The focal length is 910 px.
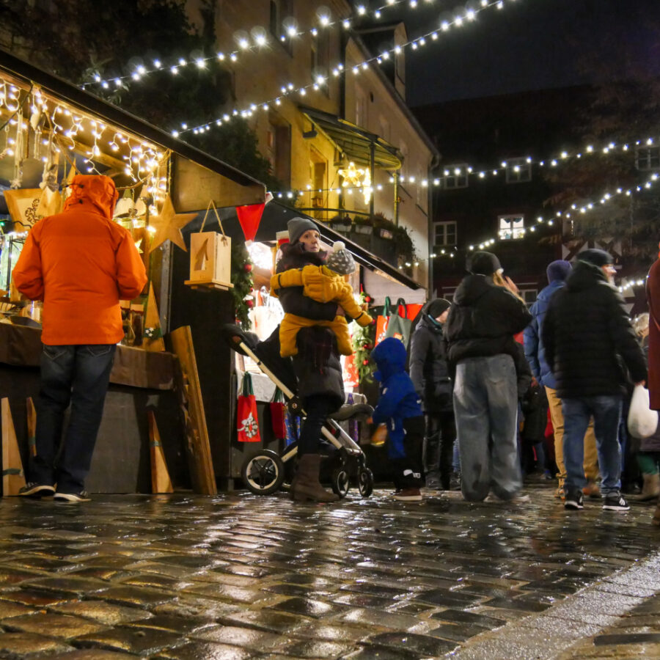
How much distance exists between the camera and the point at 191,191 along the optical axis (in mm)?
9047

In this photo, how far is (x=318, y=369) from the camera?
712 cm

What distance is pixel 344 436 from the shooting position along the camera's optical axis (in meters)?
8.02

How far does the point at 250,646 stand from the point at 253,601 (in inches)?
22.4

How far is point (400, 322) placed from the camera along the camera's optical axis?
13961mm

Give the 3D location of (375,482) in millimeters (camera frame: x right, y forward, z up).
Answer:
(616, 12430, -2078)

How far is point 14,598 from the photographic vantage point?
2662 millimetres

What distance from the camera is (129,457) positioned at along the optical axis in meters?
8.12

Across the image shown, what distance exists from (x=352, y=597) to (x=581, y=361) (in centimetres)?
498

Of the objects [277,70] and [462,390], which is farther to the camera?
[277,70]

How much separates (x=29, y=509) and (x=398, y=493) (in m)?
3.51

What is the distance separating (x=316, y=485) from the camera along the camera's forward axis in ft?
22.6

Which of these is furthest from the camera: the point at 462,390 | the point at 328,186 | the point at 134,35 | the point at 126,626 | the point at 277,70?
the point at 328,186

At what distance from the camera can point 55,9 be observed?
11539 millimetres

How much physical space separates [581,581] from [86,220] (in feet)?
13.8

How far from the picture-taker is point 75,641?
2.21 m

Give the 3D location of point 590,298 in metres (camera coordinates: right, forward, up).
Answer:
(2.18, 7.61, 0.26)

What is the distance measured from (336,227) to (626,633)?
20990 mm

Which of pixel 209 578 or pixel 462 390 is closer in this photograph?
pixel 209 578

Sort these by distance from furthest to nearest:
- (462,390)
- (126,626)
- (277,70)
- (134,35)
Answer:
(277,70)
(134,35)
(462,390)
(126,626)

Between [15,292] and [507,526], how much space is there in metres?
5.49

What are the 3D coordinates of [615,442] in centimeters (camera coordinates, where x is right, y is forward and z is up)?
(238, 759, -94)

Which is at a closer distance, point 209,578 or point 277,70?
point 209,578
